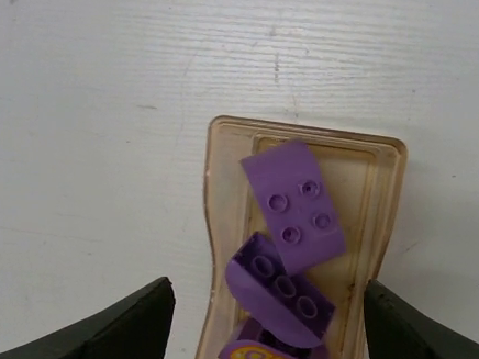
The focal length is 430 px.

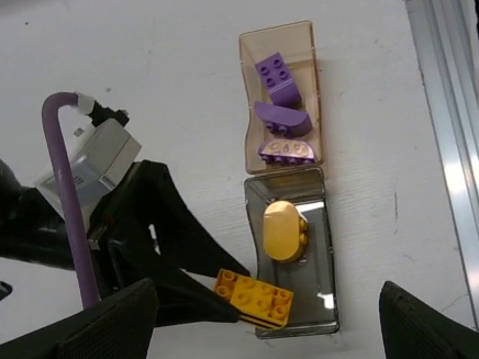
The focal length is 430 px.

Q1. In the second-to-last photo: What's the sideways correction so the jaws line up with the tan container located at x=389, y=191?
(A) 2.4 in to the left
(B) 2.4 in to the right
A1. B

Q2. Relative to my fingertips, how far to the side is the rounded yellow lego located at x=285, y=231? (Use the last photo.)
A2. 0.2 in to the right

